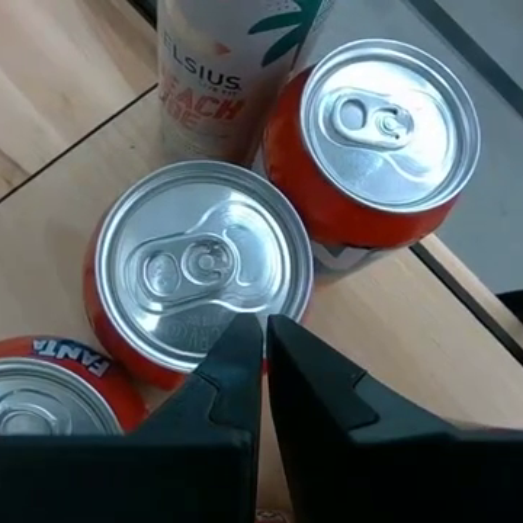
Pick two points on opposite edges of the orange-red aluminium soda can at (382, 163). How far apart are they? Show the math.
Actual size ≈ 6.0 cm
Opposite edges: (328, 55), (421, 238)
Size in pixels = √((421 − 328)² + (238 − 55)²) = 205 px
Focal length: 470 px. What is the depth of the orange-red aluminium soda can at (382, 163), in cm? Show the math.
Depth = focal length × actual size / size in pixels = 470 × 6.0 / 205 = 13.8 cm
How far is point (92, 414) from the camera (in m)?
0.11
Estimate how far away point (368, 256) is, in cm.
14.9
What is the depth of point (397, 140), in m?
0.13
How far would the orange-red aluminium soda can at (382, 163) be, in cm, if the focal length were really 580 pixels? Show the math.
Depth = focal length × actual size / size in pixels = 580 × 6.0 / 205 = 17.0 cm
